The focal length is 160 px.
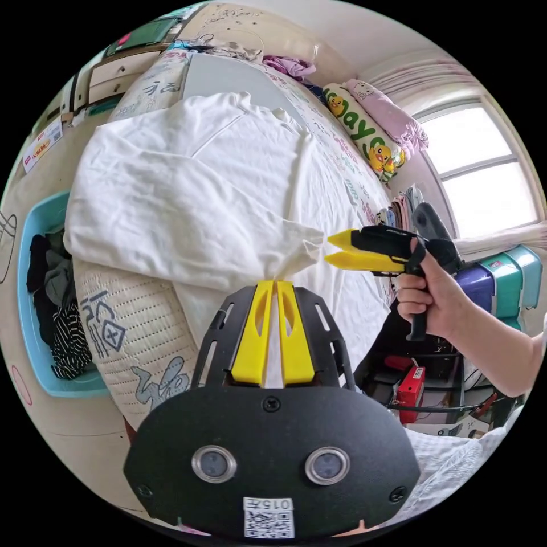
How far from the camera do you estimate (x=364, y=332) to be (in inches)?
13.12

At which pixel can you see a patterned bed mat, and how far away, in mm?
(137, 336), 121 mm

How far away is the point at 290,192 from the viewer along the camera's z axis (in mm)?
262

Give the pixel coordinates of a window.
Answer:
[484,171]

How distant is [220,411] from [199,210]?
7.04 inches

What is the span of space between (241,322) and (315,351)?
42mm

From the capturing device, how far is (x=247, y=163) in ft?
0.728

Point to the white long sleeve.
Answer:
[188, 188]

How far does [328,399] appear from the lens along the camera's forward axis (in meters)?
0.045

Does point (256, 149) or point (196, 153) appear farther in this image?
point (256, 149)

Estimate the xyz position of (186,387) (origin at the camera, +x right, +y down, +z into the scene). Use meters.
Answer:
(-0.100, 0.121, 0.135)

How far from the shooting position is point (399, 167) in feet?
3.181

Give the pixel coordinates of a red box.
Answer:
(410,387)

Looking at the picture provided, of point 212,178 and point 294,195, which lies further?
point 294,195

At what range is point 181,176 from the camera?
147mm

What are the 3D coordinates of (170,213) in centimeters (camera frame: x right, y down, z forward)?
(-11.7, -7.1, 14.5)

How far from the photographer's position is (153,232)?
0.139 metres

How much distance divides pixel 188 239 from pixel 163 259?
35 millimetres

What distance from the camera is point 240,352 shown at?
0.069 meters

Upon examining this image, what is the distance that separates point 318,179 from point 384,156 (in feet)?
3.376

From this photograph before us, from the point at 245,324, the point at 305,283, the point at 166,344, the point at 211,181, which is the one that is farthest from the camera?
the point at 305,283
